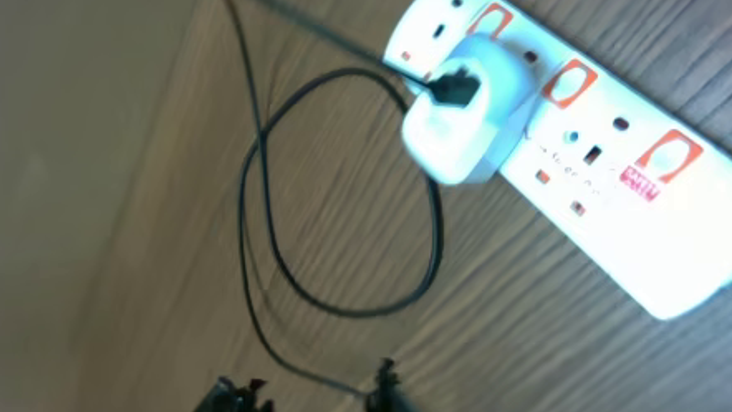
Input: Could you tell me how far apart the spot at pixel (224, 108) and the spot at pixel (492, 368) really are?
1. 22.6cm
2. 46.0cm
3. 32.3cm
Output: 3.
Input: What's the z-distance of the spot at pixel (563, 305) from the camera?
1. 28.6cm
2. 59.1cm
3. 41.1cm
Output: 1.
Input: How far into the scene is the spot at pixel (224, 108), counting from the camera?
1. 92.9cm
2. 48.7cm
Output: 2.
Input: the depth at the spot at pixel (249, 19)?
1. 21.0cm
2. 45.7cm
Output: 2.
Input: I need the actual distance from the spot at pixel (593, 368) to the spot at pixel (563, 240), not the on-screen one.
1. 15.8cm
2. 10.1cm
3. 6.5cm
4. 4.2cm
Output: 3.
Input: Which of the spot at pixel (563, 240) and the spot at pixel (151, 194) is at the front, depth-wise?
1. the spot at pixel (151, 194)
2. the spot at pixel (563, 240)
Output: 2.
